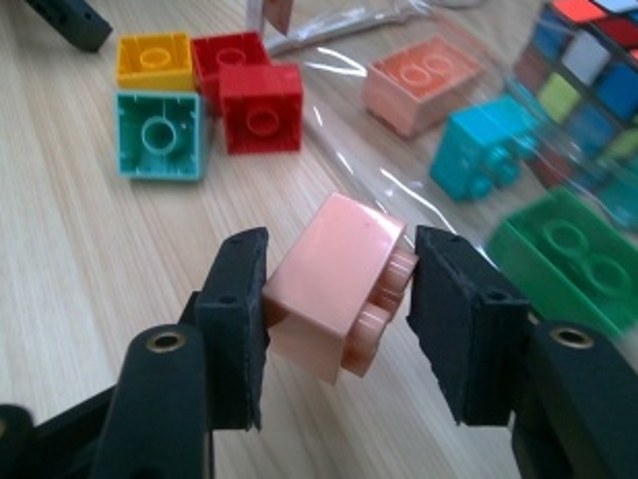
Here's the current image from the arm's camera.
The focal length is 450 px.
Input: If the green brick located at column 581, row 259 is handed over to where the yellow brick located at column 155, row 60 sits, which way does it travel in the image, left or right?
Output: left
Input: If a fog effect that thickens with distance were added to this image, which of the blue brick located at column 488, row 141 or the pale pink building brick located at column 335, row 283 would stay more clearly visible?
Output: the pale pink building brick
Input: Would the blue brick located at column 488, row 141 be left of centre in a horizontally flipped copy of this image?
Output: yes
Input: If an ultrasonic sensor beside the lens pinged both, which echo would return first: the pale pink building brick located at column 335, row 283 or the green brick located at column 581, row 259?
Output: the pale pink building brick
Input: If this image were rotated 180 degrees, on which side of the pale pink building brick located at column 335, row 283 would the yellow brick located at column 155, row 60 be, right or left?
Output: right
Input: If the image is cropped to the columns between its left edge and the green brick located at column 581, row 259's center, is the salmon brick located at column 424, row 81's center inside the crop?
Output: yes
